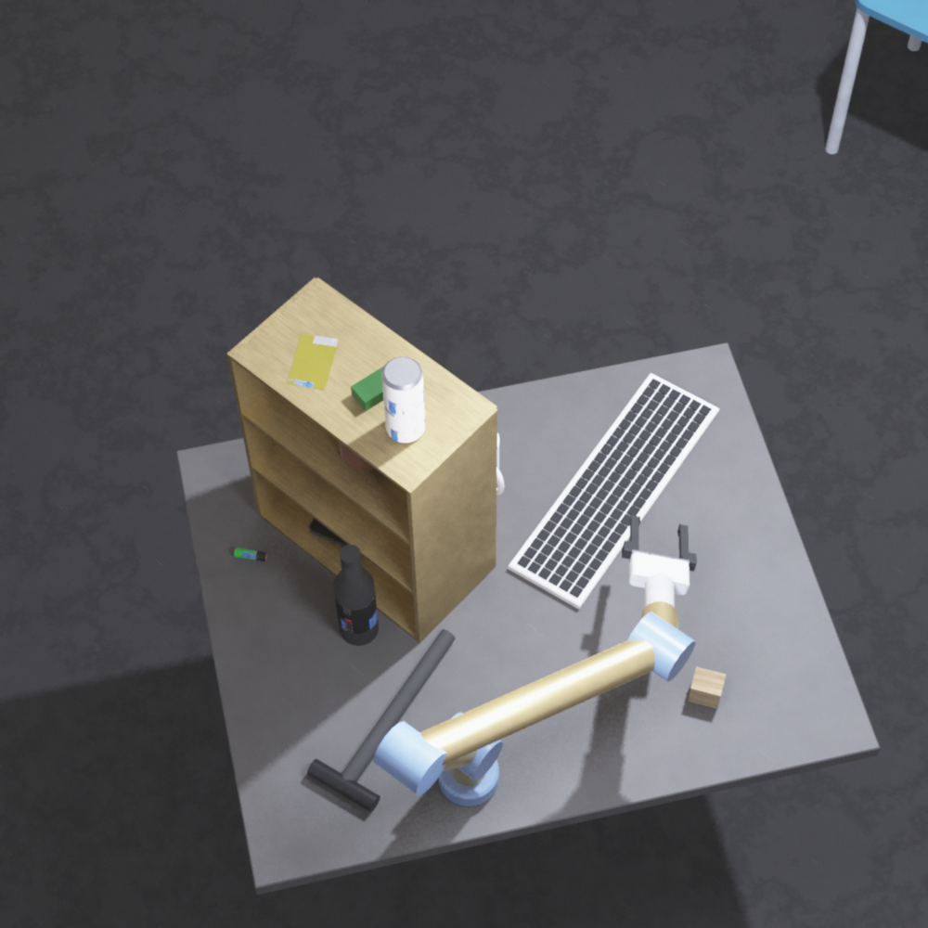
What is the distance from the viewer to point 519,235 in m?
4.155

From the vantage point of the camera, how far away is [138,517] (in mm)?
3786

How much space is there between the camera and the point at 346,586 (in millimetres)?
2790

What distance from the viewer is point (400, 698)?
9.345 ft

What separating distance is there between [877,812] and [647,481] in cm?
84.1

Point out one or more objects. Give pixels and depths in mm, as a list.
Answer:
- bottle (355, 599): 2802 mm
- keyboard (613, 490): 3047 mm

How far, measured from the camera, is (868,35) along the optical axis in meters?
4.460

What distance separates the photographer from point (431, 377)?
2.651 m

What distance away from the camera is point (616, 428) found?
310.9 cm

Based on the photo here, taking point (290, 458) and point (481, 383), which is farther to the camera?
point (481, 383)

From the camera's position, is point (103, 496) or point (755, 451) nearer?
point (755, 451)

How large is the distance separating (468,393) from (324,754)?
598mm

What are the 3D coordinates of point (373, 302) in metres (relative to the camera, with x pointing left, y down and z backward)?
(0.191, -0.340, -4.061)

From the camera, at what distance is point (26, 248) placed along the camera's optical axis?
4.147 meters

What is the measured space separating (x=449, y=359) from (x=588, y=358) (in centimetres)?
28.8

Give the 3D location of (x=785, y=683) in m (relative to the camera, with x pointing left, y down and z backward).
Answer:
(-0.482, 0.329, -2.884)

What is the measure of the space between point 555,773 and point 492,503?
405mm

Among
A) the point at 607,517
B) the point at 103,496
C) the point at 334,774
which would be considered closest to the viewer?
the point at 334,774
